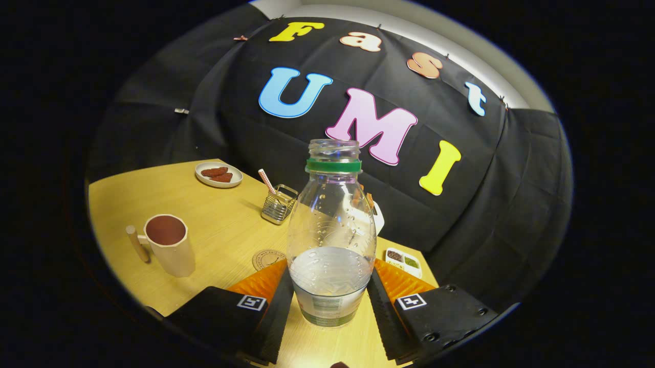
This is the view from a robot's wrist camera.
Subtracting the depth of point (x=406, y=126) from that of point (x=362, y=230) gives -51 centimetres.
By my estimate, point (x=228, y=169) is 63 centimetres from the camera.
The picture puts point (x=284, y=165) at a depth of 70 centimetres.
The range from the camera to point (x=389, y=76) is 55 centimetres.
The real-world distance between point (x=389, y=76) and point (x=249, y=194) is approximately 82 centimetres.
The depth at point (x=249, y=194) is 55 centimetres.
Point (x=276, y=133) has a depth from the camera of 66 centimetres.
